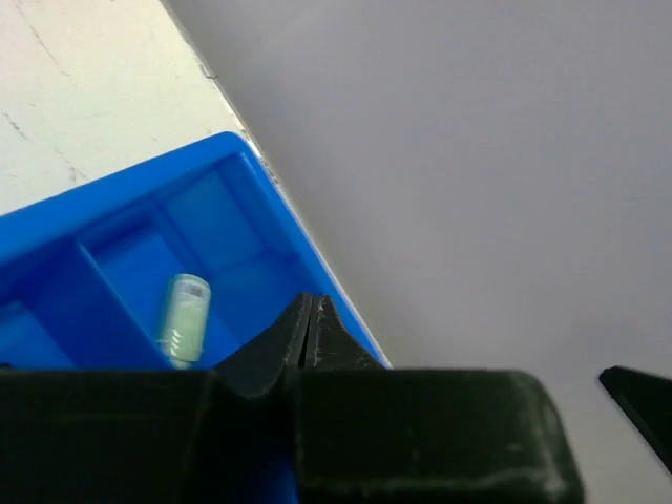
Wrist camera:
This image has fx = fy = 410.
> checking depth order, point <59, 50> or point <585, 340> nearer the camera?
point <59, 50>
> Please determine whether point <645, 463> is closer to the camera than point <30, 410>.
no
> Please tell me the depth of point <211, 122> as seen from the camera. (Unit: metres)
0.321 m
> Estimate how far from the lens point <271, 223> is. (Unit: metres)
0.209 m
> Please tell me the depth of point <625, 44> as seen from the camera. (Unit: metres)
0.292 m
> I need the actual distance from point <211, 122> to point <625, 44>, not the on-screen one. (Unit: metres)
0.308 m
> What's the length of the vector from point <271, 223> to point <645, 463>, in metres?
0.515 m
